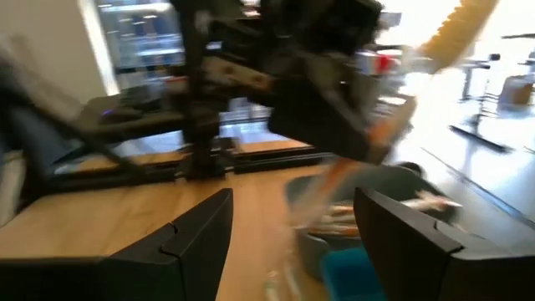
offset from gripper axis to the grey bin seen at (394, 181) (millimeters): 181 to the right; 140 down
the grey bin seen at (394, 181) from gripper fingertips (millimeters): 367
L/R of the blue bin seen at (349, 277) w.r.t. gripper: right
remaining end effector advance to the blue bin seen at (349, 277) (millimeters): 135
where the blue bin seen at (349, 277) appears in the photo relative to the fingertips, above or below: below
